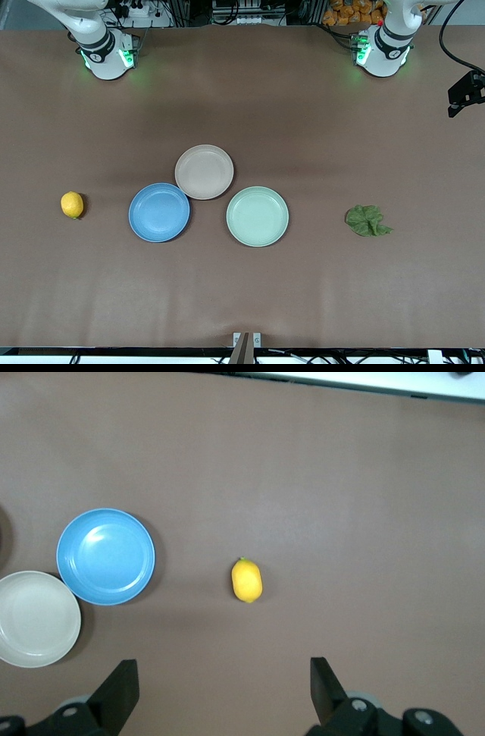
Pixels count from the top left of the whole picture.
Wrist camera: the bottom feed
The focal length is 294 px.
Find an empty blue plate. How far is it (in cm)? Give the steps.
Location: (106, 556)
Edges: (70, 521), (140, 591)
Size in the image = √((140 - 70)² + (591 - 521)²) = 99 px
Actual size ≈ 20.0 cm
Depth = focal length × actual size / size in the image = 294 × 20.0 / 99 = 59.4 cm
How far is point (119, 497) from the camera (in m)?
0.62
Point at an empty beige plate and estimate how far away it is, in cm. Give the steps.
Location: (34, 619)
Edges: (40, 571), (40, 666)
Size in the image = 666 - 571 = 95 px
Actual size ≈ 19.5 cm
Depth = focal length × actual size / size in the image = 294 × 19.5 / 95 = 60.3 cm
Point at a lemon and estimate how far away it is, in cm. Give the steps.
Location: (246, 580)
Edges: (243, 557), (250, 602)
Size in the image = √((250 - 243)² + (602 - 557)²) = 46 px
Actual size ≈ 9.3 cm
Depth = focal length × actual size / size in the image = 294 × 9.3 / 46 = 59.4 cm
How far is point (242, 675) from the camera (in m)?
0.64
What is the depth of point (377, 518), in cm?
63.8
